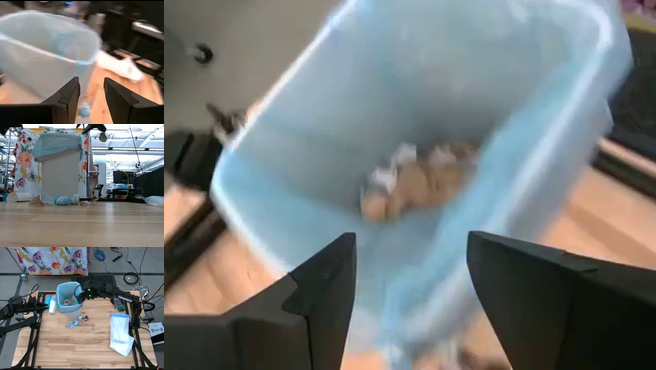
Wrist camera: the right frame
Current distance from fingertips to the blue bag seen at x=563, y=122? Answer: Roughly 11.1 cm.
